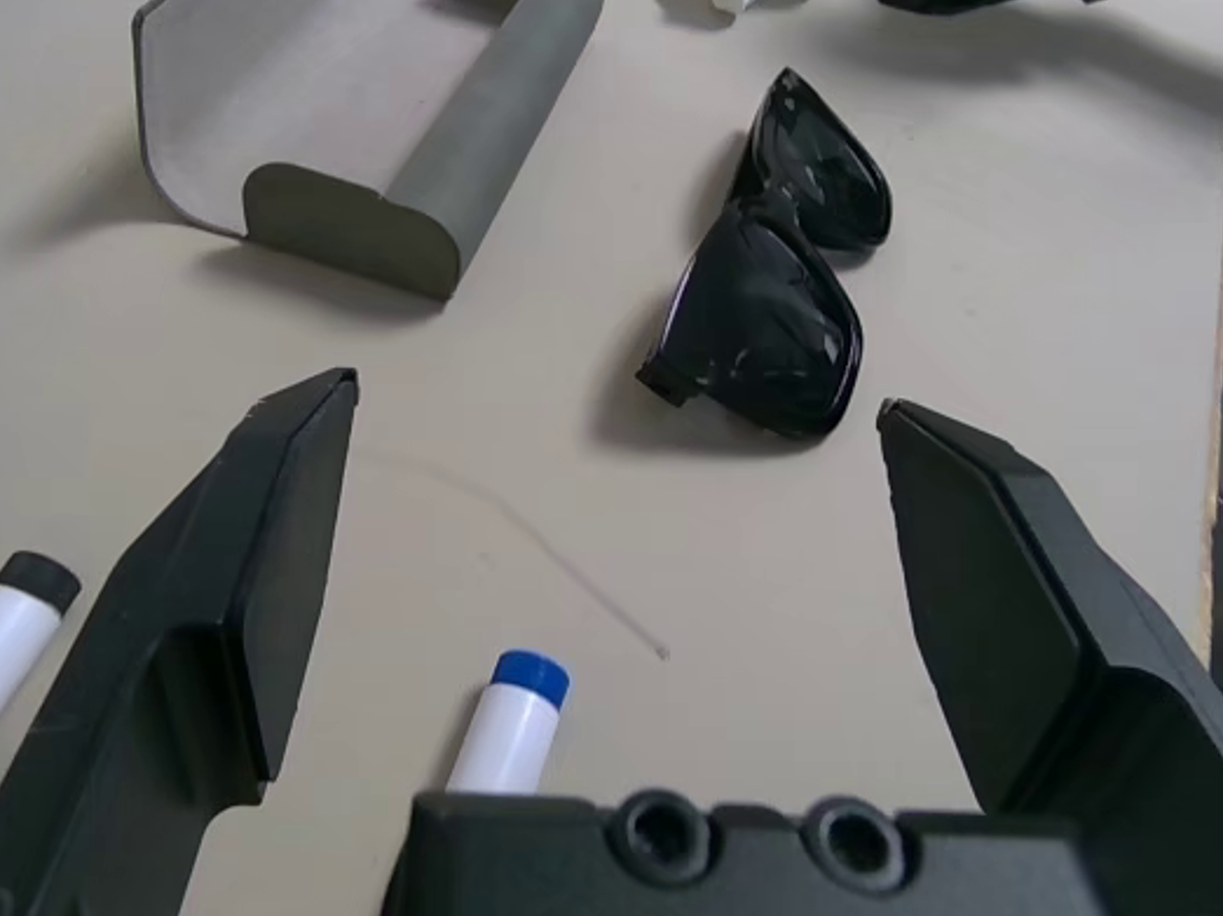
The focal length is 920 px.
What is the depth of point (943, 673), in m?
0.103
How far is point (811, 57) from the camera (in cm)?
35.9
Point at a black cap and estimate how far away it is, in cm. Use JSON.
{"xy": [31, 575], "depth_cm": 15.9}
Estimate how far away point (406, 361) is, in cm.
22.4
